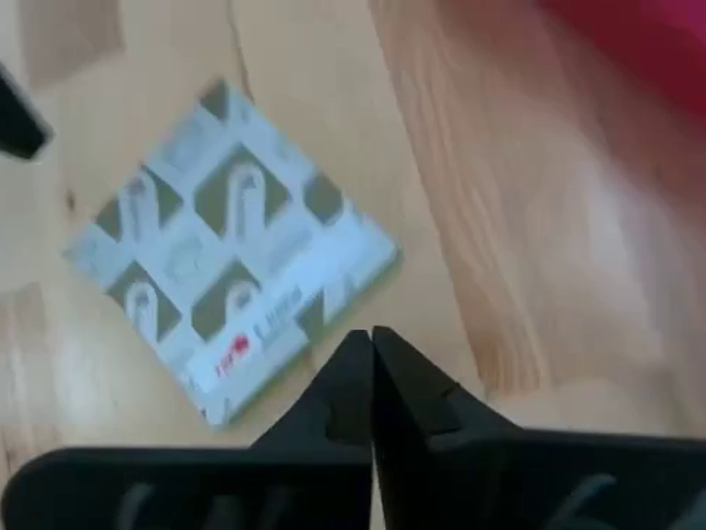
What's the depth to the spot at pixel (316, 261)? As far as I can tell, the spot at pixel (316, 261) is 0.14 meters from the camera.
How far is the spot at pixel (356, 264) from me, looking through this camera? The estimated depth of the spot at pixel (356, 264) from the camera is 0.14 meters.
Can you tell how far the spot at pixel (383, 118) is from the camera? The spot at pixel (383, 118) sits 0.14 meters from the camera.
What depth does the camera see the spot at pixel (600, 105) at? As far as I can tell, the spot at pixel (600, 105) is 0.13 meters from the camera.
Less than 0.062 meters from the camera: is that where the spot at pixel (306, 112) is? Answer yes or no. No.
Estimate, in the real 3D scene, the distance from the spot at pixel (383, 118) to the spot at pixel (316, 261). Measured point to point, the spot at pixel (383, 118) and the spot at pixel (316, 261) are 0.05 meters apart.
